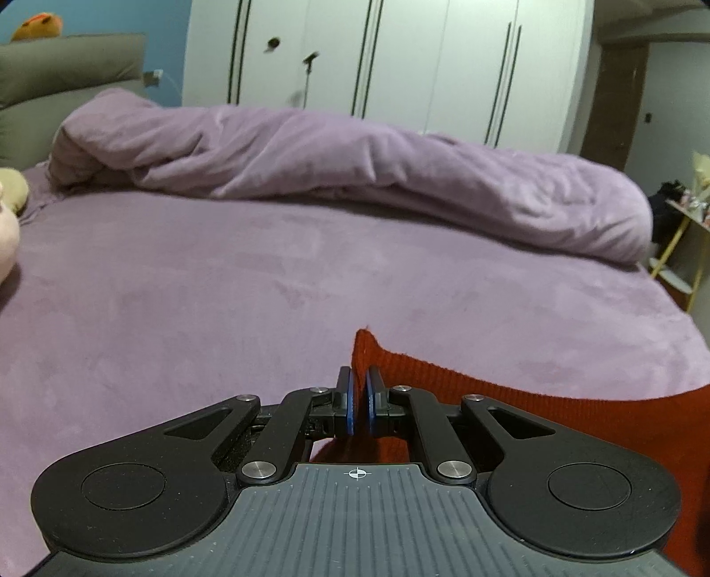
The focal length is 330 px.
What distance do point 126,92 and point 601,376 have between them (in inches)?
51.44

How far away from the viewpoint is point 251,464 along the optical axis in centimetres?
6.2

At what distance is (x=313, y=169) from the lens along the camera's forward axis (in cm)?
59.6

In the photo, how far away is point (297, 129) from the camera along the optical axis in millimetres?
615

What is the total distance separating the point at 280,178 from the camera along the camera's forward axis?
60.6cm

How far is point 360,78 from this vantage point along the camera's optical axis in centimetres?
161.4

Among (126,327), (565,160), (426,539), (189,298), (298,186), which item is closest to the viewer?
(426,539)

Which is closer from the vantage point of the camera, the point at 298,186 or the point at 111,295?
the point at 111,295

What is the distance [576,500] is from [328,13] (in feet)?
7.02

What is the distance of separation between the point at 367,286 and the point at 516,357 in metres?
0.20

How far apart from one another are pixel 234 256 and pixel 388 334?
0.24m

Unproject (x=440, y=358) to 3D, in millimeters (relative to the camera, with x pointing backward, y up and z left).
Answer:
(-332, -66, -85)

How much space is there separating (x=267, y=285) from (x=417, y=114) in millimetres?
1706

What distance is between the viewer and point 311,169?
0.60 m

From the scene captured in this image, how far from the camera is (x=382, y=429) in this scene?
3.97 inches

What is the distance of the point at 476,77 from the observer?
150.8 centimetres

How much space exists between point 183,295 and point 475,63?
191.1 cm

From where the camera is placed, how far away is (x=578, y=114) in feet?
8.82

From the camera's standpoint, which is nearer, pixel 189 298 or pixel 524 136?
pixel 189 298

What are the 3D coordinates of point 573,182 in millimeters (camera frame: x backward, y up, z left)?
(-670, 278, -535)

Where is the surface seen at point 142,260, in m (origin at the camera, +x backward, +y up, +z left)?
(-0.407, 0.049, 0.309)

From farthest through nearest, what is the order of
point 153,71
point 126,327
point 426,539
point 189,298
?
point 153,71 → point 189,298 → point 126,327 → point 426,539
